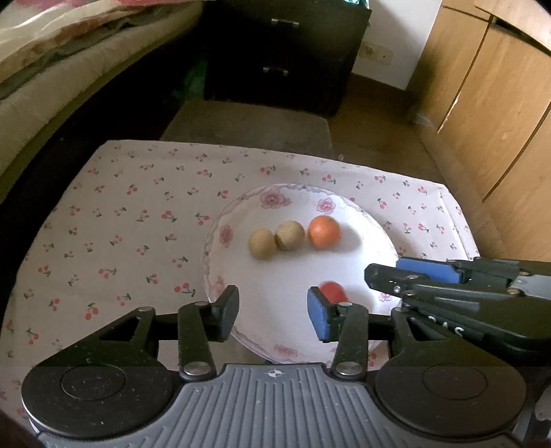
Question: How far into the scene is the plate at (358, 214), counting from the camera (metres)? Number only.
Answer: 0.268

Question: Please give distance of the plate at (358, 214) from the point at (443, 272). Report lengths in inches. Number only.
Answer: 5.0

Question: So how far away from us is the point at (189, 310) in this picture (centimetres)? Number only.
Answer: 9.7

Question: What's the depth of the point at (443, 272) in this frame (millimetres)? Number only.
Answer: 155

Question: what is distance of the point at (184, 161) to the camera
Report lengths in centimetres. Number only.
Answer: 31.6

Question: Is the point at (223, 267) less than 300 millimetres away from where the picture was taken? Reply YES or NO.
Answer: YES

